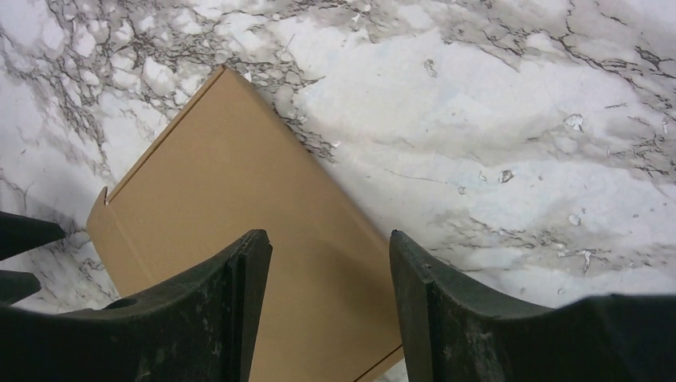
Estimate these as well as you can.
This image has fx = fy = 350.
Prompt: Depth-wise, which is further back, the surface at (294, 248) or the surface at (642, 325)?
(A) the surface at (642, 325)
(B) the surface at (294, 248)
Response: B

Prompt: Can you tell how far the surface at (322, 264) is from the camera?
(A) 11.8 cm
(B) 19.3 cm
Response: B

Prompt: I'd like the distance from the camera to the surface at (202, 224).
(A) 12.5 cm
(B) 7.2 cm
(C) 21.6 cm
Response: C

